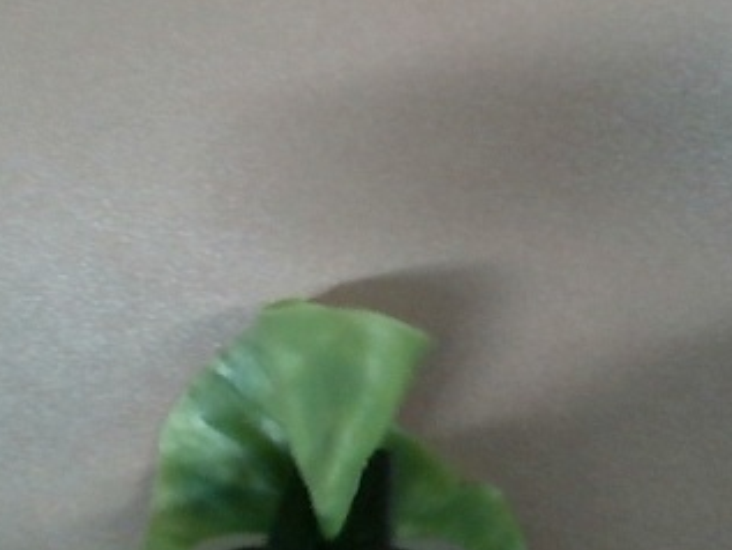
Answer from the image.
depth of the lettuce seen at [310, 412]
Report lengths in cm.
14.8 cm
Find the depth of the point at [589, 211]. Report lengths in cm.
16.3 cm
Find the distance between the point at [204, 26] and the camera. Report lengths in cm.
16.4 cm
If you stretched a string from the lettuce seen at [310, 412] straight to the point at [589, 211], how long would it be, in cm?
6.2 cm
Tell me the distance between the point at [673, 91] and the point at [204, 26]. Report lengths in cm.
8.8 cm
